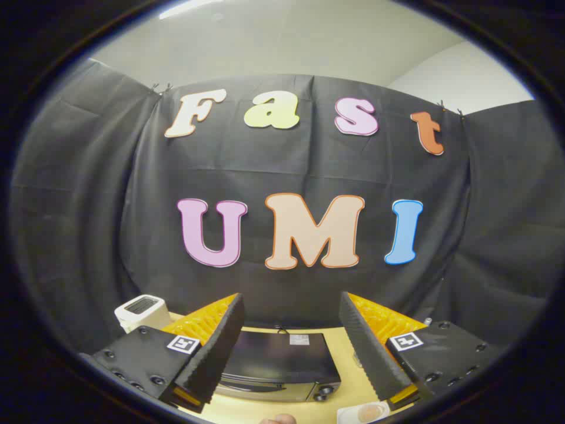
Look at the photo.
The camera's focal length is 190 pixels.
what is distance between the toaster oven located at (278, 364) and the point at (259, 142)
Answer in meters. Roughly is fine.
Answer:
0.83 m.
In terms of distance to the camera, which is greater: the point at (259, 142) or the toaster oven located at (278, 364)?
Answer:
The point at (259, 142).
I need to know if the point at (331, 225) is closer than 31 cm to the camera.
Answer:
No.
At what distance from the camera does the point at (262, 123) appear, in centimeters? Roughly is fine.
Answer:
74 cm.
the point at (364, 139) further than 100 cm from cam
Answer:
No.
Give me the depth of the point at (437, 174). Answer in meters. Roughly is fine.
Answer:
0.67 m.
